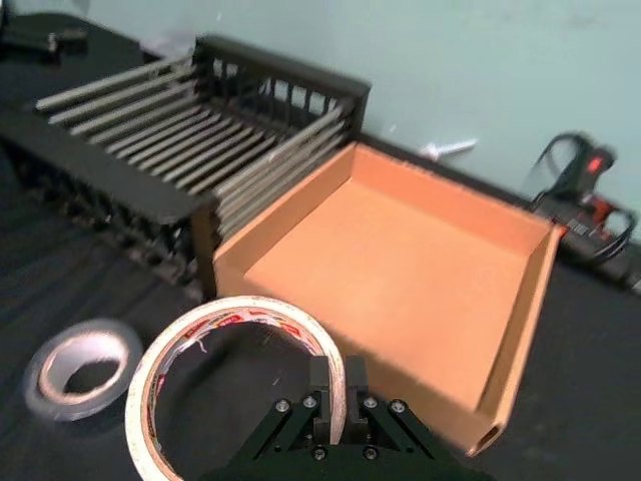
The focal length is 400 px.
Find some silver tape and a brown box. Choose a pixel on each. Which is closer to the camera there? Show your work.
Silver tape: at (101, 340), depth ~ 23.5 cm
Brown box: at (422, 271), depth ~ 32.8 cm
Compare the depths: 23.5 < 32.8
Closer to the camera: silver tape
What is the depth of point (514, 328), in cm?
27.4
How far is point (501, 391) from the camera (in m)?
0.220
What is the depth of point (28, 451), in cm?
20.5
